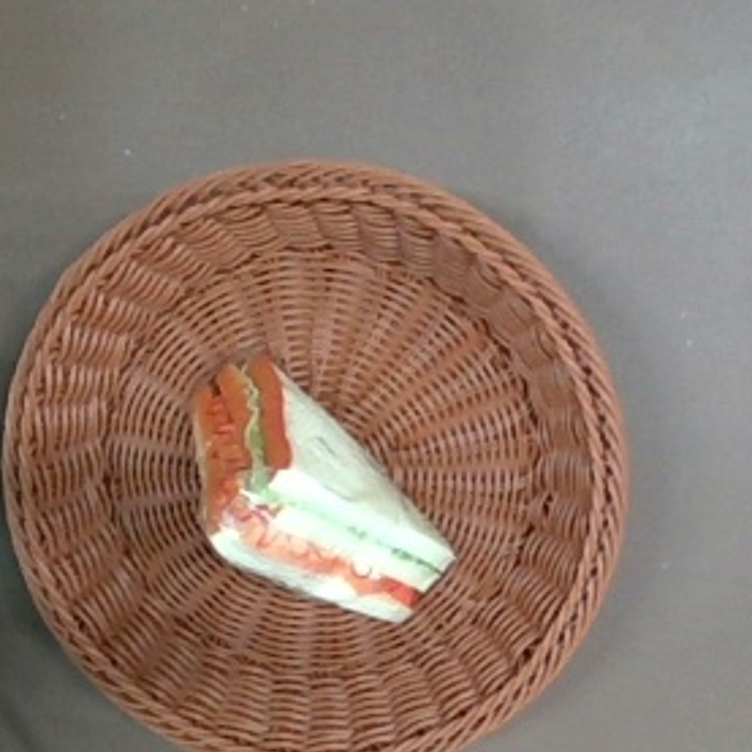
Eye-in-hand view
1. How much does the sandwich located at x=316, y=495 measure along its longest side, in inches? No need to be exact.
6
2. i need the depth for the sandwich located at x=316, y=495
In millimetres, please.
422
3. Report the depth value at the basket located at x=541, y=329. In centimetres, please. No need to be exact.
47
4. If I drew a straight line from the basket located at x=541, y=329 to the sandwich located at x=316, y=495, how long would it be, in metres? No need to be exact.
0.13
